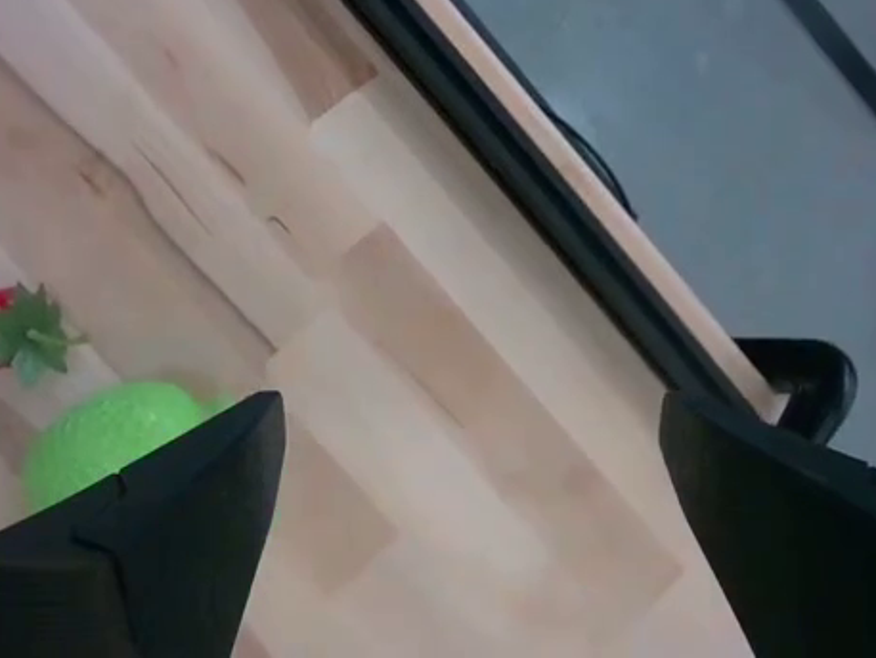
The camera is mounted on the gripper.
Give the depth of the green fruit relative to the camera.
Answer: roughly 21.9 centimeters
